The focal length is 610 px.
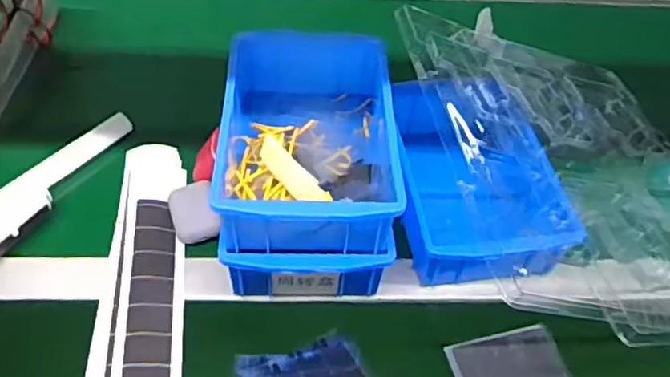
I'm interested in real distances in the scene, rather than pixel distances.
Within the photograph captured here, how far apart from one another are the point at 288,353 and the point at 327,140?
180 millimetres

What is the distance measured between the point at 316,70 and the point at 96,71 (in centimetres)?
29.5

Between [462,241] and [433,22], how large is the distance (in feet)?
0.76

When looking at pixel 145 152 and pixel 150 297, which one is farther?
pixel 145 152

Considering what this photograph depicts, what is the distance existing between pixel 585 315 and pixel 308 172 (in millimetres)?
229

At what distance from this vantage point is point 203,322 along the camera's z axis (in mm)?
487

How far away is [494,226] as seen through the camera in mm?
542

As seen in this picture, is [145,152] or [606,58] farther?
[606,58]

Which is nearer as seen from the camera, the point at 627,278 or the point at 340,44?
the point at 627,278

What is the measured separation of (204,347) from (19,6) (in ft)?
1.36

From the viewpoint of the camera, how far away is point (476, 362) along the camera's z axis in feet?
1.58

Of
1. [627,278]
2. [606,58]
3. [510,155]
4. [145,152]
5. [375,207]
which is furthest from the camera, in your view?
[606,58]

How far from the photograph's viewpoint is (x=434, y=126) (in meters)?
0.59

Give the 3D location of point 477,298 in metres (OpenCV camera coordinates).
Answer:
(0.114, 0.088, 0.487)

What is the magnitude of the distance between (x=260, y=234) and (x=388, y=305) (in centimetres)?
14.5

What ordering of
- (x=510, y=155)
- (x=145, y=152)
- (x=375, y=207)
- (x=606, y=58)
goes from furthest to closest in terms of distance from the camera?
(x=606, y=58), (x=145, y=152), (x=510, y=155), (x=375, y=207)

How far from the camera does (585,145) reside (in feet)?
1.95

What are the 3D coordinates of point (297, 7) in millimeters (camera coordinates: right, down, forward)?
(-53, -257, 865)

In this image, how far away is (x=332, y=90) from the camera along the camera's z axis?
0.57 m

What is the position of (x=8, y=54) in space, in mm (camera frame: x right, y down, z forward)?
(-328, -135, 611)

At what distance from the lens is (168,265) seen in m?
0.51

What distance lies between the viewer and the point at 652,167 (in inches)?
26.55

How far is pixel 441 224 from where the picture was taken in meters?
0.58
